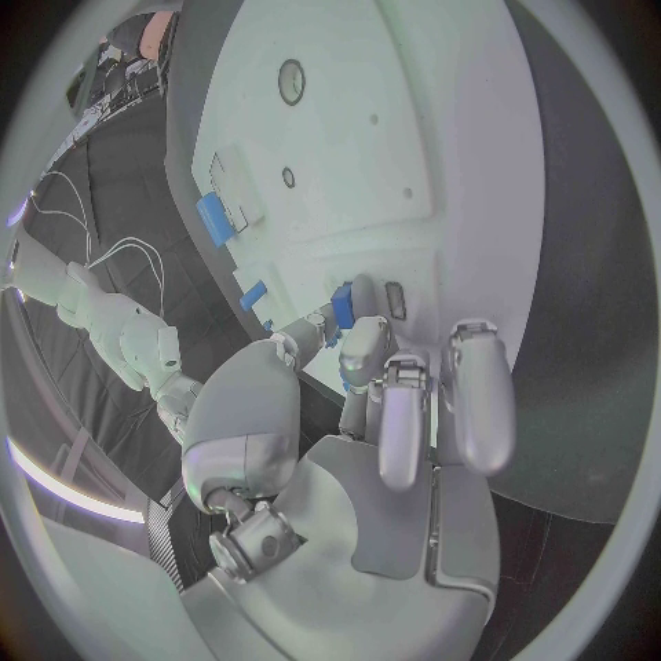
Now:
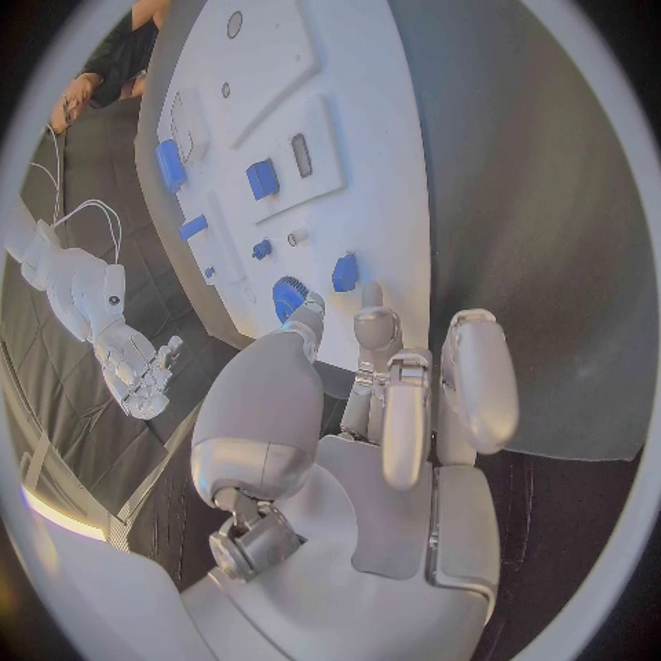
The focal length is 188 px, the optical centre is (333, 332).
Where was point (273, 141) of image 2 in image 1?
[359, 267]
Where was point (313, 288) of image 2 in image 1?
hidden
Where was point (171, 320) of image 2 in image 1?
[214, 324]
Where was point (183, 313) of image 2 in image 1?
[226, 317]
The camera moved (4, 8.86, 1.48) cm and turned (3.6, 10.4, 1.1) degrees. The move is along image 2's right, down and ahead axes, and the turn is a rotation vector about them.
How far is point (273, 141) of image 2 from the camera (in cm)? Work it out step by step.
In image 1: (359, 267)
Lens distortion: too large to triangulate
Depth ≈ 11.0 cm
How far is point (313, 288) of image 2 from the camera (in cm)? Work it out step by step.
In image 1: hidden, so can't triangulate
Depth ≈ 18.3 cm
